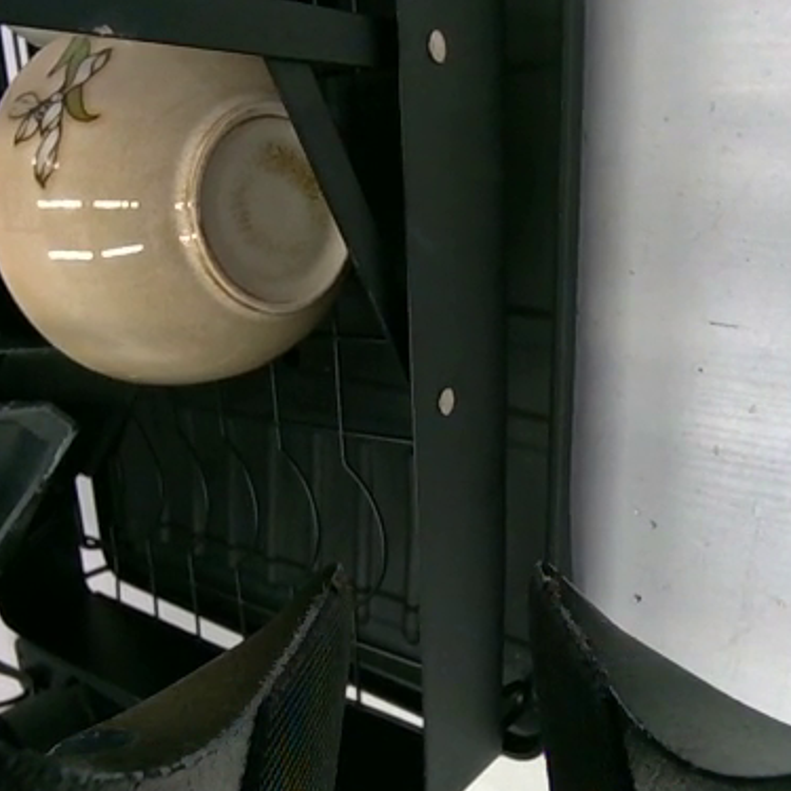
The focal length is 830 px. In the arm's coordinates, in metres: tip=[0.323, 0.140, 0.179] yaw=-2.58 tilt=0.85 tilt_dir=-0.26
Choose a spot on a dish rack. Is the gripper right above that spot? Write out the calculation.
Dish rack: pixel (393, 452)
Going straight down, the gripper lands at: (754, 396)
Offset right in the picture: about -0.140 m
Offset up in the picture: about -0.040 m
Picture right, in the arm's axes = (cos(yaw), sin(yaw)) = (cos(-2.58), sin(-2.58)) = (-0.846, -0.533)
Picture up, in the arm's axes = (-sin(yaw), cos(yaw)) = (0.533, -0.846)
Move = offset right * picture right + offset up * picture up = -0.140 * (-0.846, -0.533) + (-0.040) * (0.533, -0.846) = (0.097, 0.108) m
New position = tip + move = (0.323, 0.140) + (0.097, 0.108) = (0.420, 0.248) m
Length of the move = sqrt(0.097^2 + 0.108^2) = 0.145 m
Lined up (within 0.02 m)? 0.145 >= 0.02, so no
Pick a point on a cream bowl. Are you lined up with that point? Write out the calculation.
Cream bowl: pixel (167, 245)
Going straight down, the gripper lands at: (754, 396)
Offset right in the picture: about -0.115 m
Offset up in the picture: about 0.051 m
Picture right, in the arm's axes = (cos(yaw), sin(yaw)) = (cos(-2.58), sin(-2.58)) = (-0.846, -0.533)
Picture up, in the arm's axes = (-sin(yaw), cos(yaw)) = (0.533, -0.846)
Move = offset right * picture right + offset up * picture up = -0.115 * (-0.846, -0.533) + 0.051 * (0.533, -0.846) = (0.124, 0.018) m
New position = tip + move = (0.323, 0.140) + (0.124, 0.018) = (0.447, 0.158) m
Length of the move = sqrt(0.124^2 + 0.018^2) = 0.125 m
Lined up (within 0.02 m)? 0.125 >= 0.02, so no
